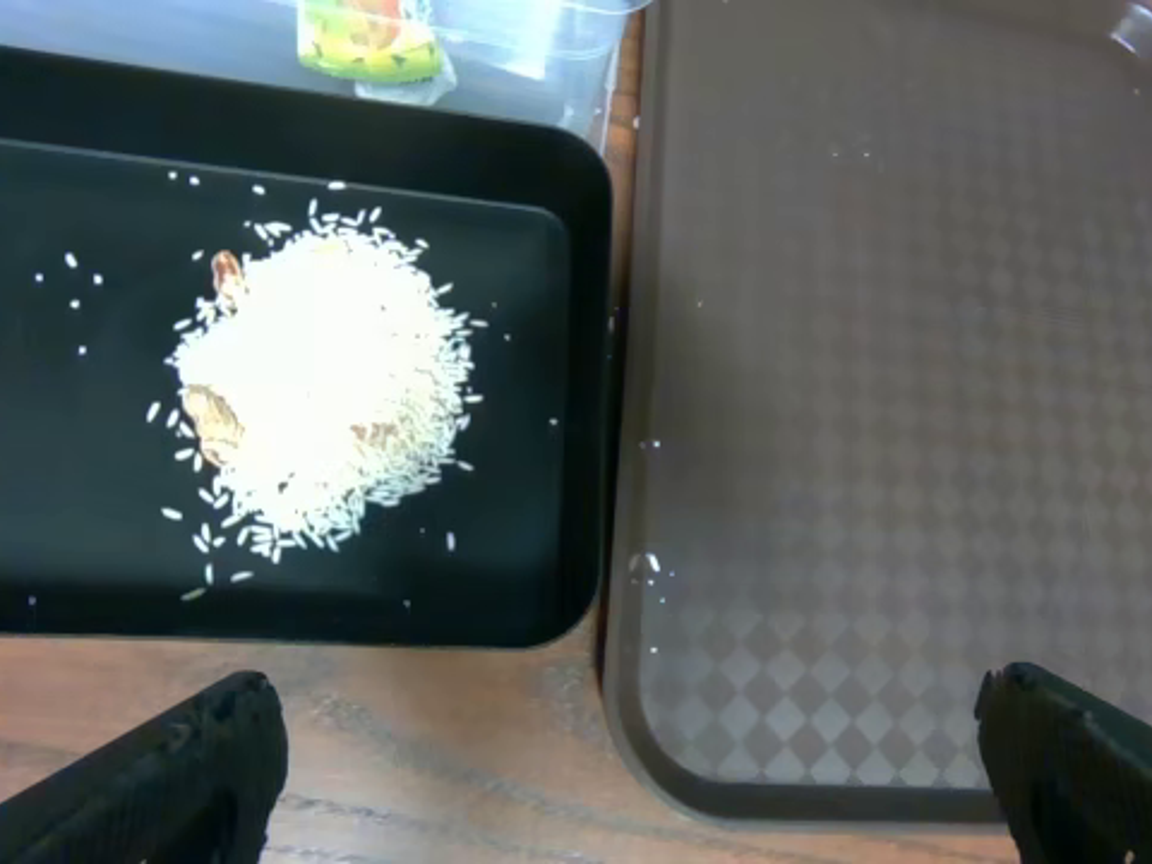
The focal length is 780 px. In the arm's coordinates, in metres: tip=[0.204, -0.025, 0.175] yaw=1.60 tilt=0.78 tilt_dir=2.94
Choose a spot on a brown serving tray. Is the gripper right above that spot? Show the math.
Brown serving tray: pixel (949, 488)
Spot straight below the gripper: (505, 687)
Gap right in the picture ≈ 0.177 m
Gap up in the picture ≈ 0.079 m
Picture right, in the arm's axes = (cos(yaw), sin(yaw)) = (cos(1.60), sin(1.60)) = (-0.029, 1.000)
Picture up, in the arm's axes = (-sin(yaw), cos(yaw)) = (-1.000, -0.029)
Move = gap right × picture right + gap up × picture up = 0.177 × (-0.029, 1.000) + 0.079 × (-1.000, -0.029) = (-0.084, 0.175) m
Goal = tip + move = (0.204, -0.025) + (-0.084, 0.175) = (0.120, 0.150) m
Distance to move = √((-0.084)² + 0.175²) = 0.194 m
Lined up (within 0.02 m)? 0.194 ≥ 0.02, so no
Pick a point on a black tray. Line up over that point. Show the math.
Black tray: pixel (22, 145)
Spot straight below the gripper: (505, 687)
Gap right in the picture ≈ -0.188 m
Gap up in the picture ≈ 0.190 m
Picture right, in the arm's axes = (cos(yaw), sin(yaw)) = (cos(1.60), sin(1.60)) = (-0.029, 1.000)
Picture up, in the arm's axes = (-sin(yaw), cos(yaw)) = (-1.000, -0.029)
Move = gap right × picture right + gap up × picture up = -0.188 × (-0.029, 1.000) + 0.190 × (-1.000, -0.029) = (-0.185, -0.194) m
Goal = tip + move = (0.204, -0.025) + (-0.185, -0.194) = (0.019, -0.219) m
Distance to move = √((-0.185)² + (-0.194)²) = 0.268 m
Already lined up (within 0.02 m)? 0.268 ≥ 0.02, so no
